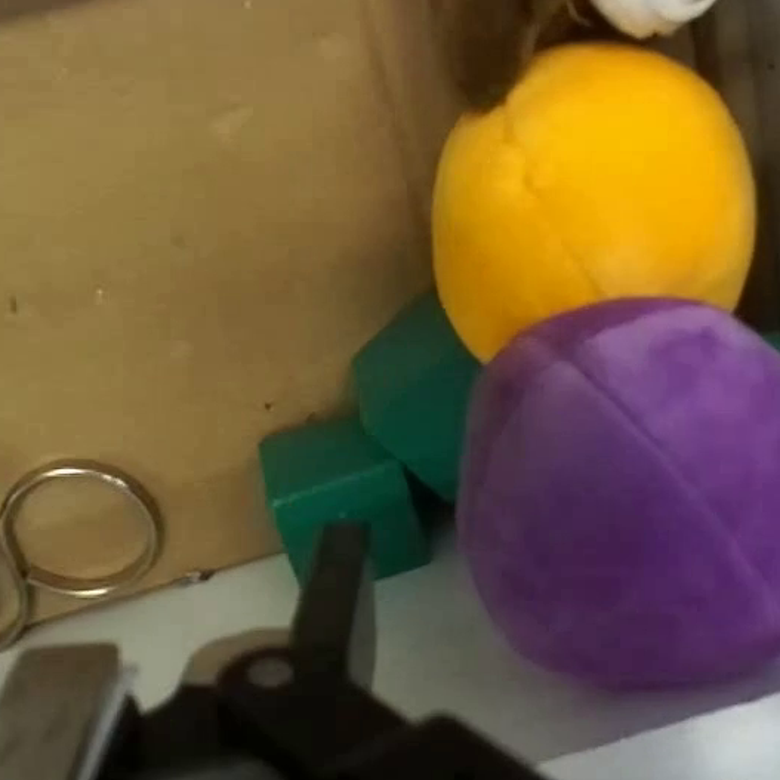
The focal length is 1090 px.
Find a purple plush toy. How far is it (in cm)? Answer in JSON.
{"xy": [650, 459], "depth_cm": 16.6}
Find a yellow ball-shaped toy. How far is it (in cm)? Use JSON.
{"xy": [597, 200], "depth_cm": 19.8}
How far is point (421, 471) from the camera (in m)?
0.252
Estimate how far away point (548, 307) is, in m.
0.204
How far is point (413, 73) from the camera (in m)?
0.236
